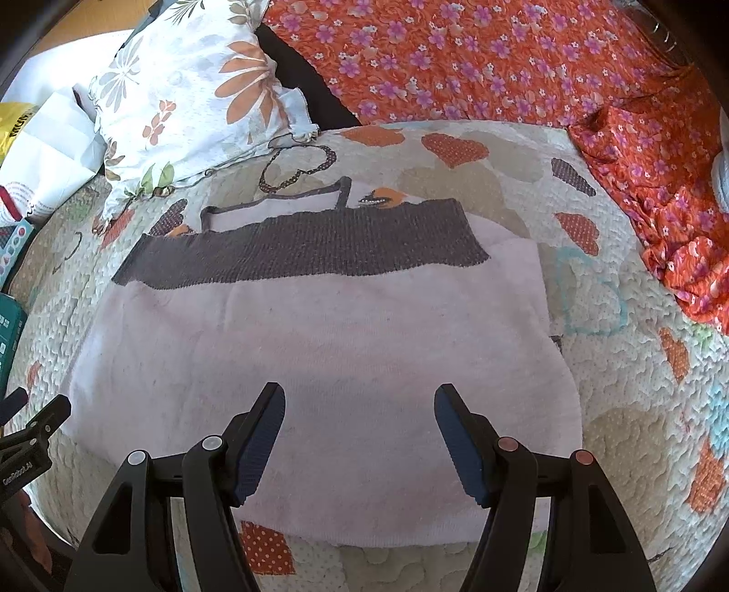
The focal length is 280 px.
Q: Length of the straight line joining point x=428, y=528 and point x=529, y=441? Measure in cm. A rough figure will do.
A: Somewhere around 7 cm.
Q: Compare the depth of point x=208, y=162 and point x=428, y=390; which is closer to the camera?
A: Looks like point x=428, y=390.
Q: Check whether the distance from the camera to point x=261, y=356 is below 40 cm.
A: Yes
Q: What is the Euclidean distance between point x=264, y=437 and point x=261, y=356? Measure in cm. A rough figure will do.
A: I get 8 cm.
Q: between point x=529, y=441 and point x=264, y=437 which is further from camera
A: Point x=529, y=441 is further.
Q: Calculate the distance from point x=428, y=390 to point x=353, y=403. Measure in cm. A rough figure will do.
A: It's about 4 cm.
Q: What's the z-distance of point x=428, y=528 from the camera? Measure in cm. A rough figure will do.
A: The camera is 11 cm from point x=428, y=528.
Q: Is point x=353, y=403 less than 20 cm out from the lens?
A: Yes
